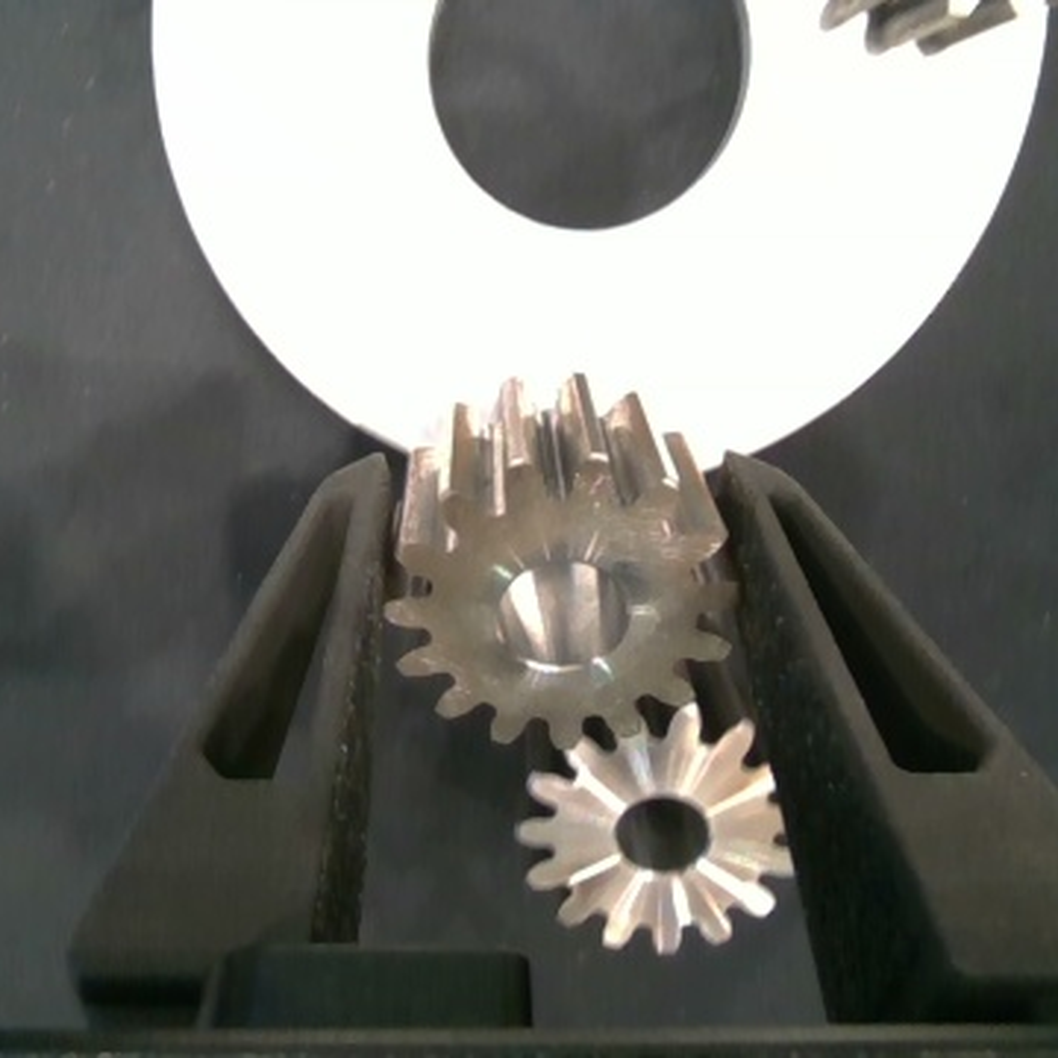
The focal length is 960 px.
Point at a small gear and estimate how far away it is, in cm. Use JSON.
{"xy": [556, 530], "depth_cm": 10.4}
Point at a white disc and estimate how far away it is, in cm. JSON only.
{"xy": [733, 307], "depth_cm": 15.8}
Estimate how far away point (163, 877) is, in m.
0.07
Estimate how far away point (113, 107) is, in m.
0.16
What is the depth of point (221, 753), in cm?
8.1
